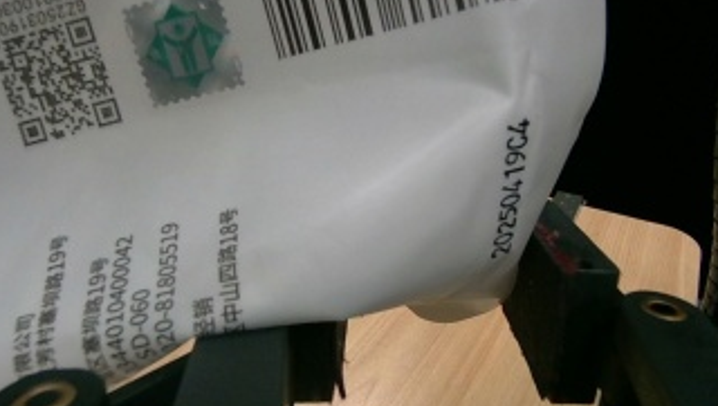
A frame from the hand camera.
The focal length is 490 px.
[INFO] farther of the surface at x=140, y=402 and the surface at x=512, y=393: The surface at x=512, y=393.
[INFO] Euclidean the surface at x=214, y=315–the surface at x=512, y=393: 0.202 m.
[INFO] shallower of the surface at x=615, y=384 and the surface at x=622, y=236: The surface at x=615, y=384.
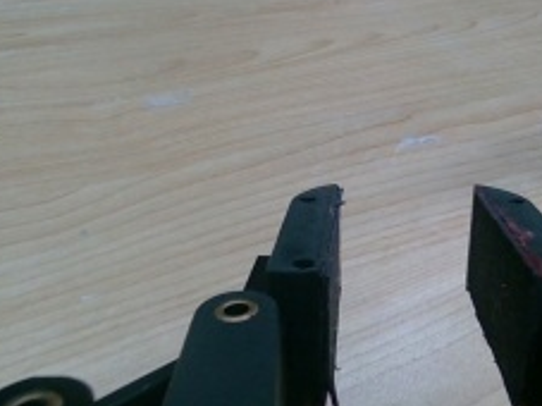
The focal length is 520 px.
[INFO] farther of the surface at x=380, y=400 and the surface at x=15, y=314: The surface at x=15, y=314.
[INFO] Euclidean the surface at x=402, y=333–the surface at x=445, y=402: 0.026 m.
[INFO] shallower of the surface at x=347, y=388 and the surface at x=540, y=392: The surface at x=540, y=392.
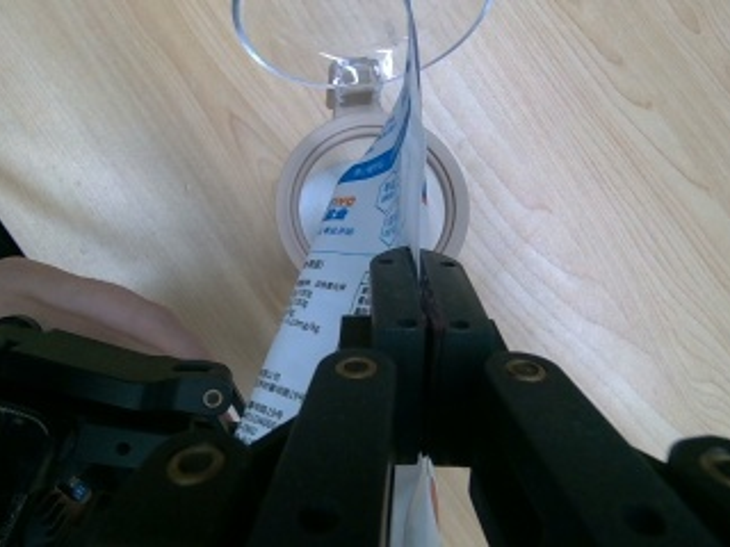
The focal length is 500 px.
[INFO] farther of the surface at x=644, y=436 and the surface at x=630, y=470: The surface at x=644, y=436.
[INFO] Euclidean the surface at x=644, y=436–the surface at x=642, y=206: 0.144 m.
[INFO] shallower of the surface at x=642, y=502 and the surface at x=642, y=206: The surface at x=642, y=502.
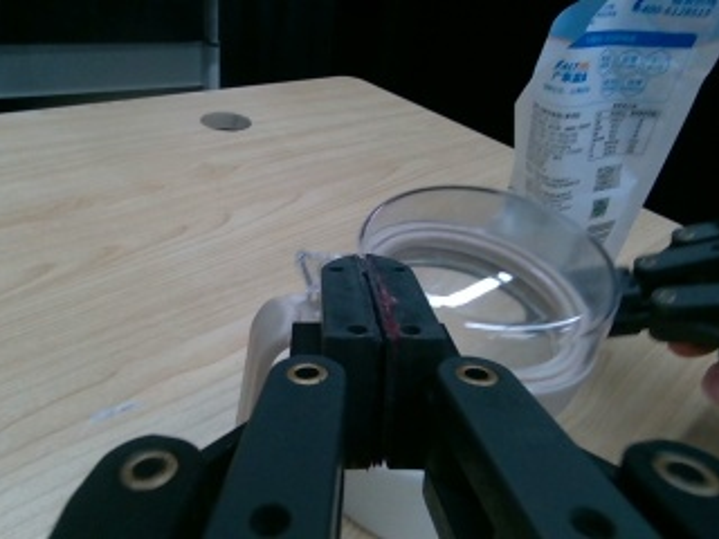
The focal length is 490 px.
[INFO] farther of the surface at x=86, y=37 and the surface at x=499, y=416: The surface at x=86, y=37.
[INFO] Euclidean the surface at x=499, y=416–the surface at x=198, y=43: 1.799 m.
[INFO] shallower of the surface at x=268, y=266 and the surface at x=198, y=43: The surface at x=268, y=266.
